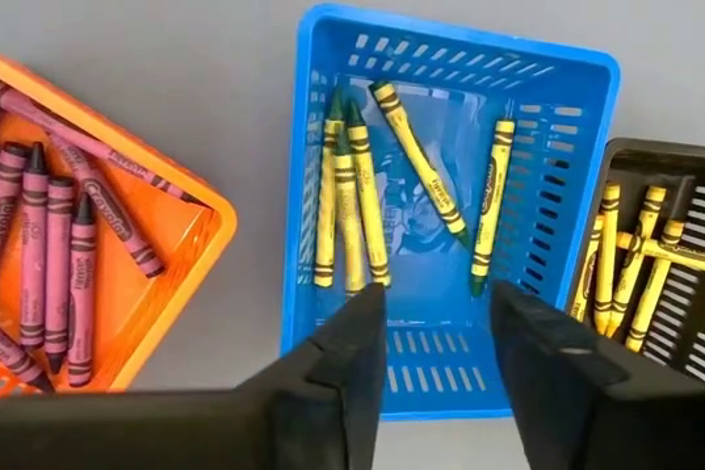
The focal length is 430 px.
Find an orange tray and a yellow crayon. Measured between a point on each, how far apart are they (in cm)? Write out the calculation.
Orange tray: at (185, 222), depth ~ 18.9 cm
Yellow crayon: at (385, 92), depth ~ 18.5 cm
Gap across the image ~ 10.5 cm
Depth gap = 18.9 - 18.5 = 0.4 cm
Straight-line distance = sqrt(gap across the image**2 + depth gap**2) = sqrt(10.5**2 + 0.4**2) = 10.5 cm
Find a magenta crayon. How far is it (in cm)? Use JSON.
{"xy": [96, 185], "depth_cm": 17.4}
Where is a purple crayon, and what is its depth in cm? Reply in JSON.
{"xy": [61, 184], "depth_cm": 17.0}
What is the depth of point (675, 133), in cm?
22.7
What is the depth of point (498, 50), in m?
0.143
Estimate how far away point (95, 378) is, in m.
0.197
